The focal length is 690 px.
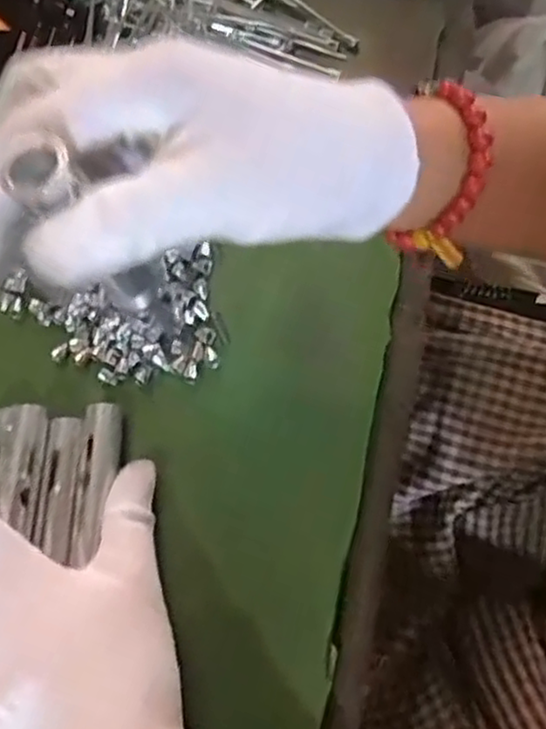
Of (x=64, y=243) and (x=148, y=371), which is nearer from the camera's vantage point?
(x=64, y=243)

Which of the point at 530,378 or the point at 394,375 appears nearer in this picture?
the point at 394,375

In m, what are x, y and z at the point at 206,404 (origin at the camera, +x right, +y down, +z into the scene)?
(-0.032, 0.017, 0.352)

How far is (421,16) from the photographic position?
1.256 ft

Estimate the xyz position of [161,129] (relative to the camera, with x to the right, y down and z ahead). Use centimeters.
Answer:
(-3.2, -6.8, 19.2)

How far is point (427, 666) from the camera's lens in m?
0.465

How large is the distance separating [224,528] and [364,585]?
0.070 m

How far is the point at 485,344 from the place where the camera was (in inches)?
17.97

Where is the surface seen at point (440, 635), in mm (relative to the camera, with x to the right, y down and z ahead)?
(105, 163, 473)

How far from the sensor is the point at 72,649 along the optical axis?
0.284 m

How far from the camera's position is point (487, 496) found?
478 millimetres

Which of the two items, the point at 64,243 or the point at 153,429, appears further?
the point at 153,429

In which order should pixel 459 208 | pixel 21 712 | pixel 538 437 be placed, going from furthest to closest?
pixel 538 437, pixel 21 712, pixel 459 208

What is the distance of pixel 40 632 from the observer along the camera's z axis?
0.286 meters

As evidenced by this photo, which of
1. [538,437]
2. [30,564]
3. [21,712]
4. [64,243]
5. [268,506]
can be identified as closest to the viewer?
[64,243]

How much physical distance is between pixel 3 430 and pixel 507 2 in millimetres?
698

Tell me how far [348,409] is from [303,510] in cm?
5.1

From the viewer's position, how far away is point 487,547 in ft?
1.606

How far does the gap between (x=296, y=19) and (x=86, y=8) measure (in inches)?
5.47

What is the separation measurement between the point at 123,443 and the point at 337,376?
0.354ft

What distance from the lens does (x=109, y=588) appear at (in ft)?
1.004

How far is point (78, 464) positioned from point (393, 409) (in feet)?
0.506

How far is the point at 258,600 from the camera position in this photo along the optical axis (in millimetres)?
321
